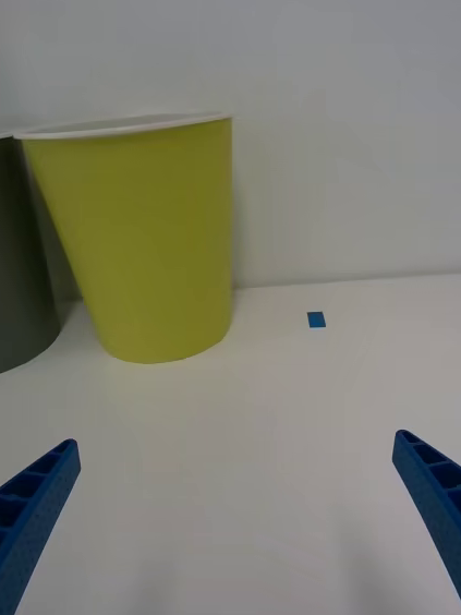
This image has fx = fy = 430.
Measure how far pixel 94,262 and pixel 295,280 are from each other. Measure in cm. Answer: approx 29.5cm
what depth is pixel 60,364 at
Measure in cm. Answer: Somewhere near 49.8cm.
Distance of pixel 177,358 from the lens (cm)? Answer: It's 47.2cm away.
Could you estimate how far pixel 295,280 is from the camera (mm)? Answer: Around 612mm.
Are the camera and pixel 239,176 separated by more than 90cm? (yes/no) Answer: no
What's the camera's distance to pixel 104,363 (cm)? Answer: 48.7cm or so.
